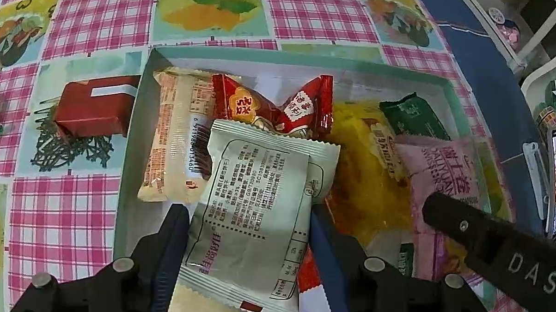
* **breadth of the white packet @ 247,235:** 1.9 inches
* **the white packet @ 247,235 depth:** 4.4 inches
